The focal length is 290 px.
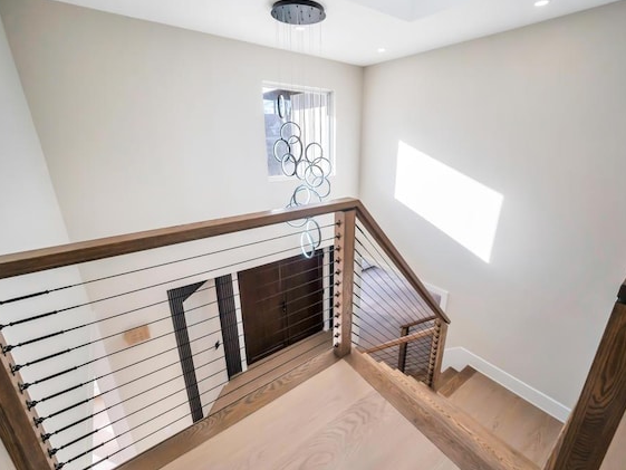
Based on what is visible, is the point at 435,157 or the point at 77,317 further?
the point at 435,157

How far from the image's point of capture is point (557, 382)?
3.05m

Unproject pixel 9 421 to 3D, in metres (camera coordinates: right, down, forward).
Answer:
(-0.91, 0.56, 0.93)

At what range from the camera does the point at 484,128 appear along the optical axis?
3189mm

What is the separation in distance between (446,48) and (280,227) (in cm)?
301

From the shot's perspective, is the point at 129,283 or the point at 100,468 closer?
the point at 129,283

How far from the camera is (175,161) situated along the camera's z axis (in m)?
3.14

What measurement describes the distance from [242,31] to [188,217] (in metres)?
2.01

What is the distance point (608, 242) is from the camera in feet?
8.32

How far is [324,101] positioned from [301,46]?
3.00 ft

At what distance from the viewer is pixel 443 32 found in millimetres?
2833

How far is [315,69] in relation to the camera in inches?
153

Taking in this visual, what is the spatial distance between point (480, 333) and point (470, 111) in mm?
2766

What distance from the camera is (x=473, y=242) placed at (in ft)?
11.6

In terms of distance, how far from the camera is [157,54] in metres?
2.84

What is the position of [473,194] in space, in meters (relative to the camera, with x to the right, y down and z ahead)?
(1.97, -0.49, 3.42)

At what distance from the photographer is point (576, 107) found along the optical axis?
2536 mm

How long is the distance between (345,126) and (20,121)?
3580 millimetres

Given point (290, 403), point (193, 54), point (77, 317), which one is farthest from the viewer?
point (193, 54)

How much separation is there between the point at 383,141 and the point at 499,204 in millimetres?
1907

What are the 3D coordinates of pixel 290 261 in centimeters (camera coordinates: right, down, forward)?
(-35, 45, 487)

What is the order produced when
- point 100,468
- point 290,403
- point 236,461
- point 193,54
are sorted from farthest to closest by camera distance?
1. point 100,468
2. point 193,54
3. point 290,403
4. point 236,461

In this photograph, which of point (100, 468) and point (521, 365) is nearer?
point (521, 365)
